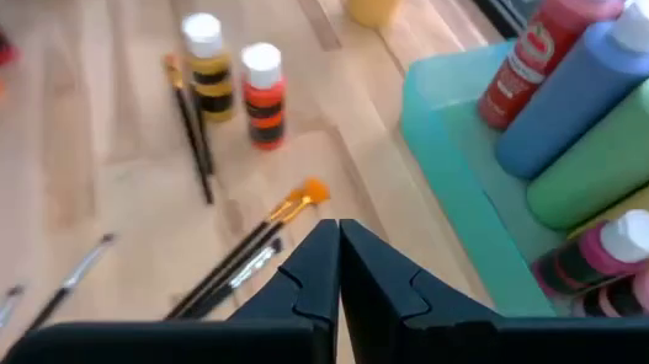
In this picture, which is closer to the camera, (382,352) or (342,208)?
(382,352)

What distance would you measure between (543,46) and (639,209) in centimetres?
13.2

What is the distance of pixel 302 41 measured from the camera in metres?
0.424

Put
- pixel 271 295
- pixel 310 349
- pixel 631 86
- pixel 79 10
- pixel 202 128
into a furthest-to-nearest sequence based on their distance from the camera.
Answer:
pixel 79 10 → pixel 202 128 → pixel 631 86 → pixel 271 295 → pixel 310 349

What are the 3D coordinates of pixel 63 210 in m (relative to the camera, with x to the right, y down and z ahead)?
(-0.211, 0.024, 0.311)

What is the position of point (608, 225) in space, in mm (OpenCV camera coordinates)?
(173, 27, 249)

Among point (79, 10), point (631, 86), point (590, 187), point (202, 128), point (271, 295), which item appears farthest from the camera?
point (79, 10)

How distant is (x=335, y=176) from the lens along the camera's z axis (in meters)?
0.348

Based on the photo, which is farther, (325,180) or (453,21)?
(453,21)

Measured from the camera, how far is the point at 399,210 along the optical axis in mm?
337

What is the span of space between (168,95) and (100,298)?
0.193 metres

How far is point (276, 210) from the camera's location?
0.326m

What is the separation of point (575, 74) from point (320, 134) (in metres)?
0.200

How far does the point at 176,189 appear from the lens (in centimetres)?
32.9

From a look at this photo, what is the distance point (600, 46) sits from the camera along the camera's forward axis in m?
0.252

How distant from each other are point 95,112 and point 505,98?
37.4cm

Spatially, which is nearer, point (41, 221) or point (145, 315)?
point (145, 315)

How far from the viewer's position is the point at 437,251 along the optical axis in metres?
0.323

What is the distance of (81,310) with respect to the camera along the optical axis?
277 mm

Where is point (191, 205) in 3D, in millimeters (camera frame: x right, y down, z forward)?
(-110, 20, 323)

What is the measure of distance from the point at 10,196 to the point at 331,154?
0.271 m

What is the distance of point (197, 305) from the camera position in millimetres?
283

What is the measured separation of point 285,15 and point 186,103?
16.0cm
